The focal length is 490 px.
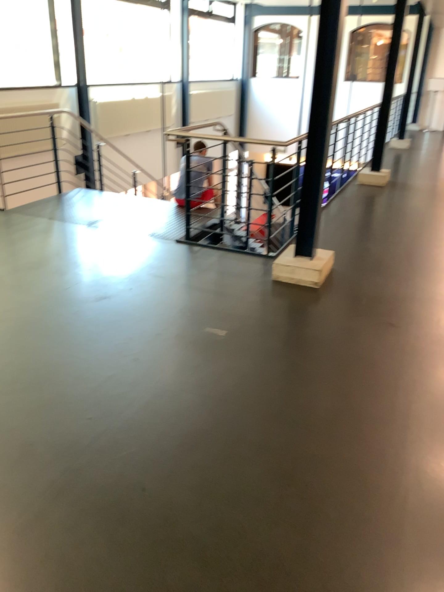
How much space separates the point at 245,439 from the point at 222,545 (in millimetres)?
556

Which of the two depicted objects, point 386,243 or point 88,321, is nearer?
point 88,321

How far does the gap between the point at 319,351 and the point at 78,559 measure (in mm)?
1760

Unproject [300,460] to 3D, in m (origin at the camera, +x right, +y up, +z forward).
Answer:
(0.34, -0.73, 2.12)

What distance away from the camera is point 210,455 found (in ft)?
6.98

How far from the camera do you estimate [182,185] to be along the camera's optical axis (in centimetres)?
461

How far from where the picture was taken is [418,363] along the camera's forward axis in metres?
2.85

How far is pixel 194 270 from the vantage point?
13.3 feet

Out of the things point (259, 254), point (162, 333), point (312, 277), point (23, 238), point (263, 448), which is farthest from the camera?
point (23, 238)

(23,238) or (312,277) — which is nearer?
(312,277)

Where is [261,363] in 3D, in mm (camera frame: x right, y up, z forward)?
(231, -421, 2826)

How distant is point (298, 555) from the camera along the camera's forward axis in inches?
67.3

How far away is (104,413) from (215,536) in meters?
0.86

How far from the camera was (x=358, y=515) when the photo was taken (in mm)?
1865

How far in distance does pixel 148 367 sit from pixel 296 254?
177cm

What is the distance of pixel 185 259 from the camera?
14.1 feet

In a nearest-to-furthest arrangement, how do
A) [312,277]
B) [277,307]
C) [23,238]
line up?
[277,307]
[312,277]
[23,238]

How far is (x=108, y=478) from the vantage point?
199 centimetres

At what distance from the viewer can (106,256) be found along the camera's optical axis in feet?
14.1

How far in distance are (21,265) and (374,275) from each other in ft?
9.58

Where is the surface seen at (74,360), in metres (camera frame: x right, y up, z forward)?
(-0.83, -0.40, 2.78)

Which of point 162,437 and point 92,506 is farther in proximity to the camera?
point 162,437

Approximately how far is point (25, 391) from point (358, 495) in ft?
5.45
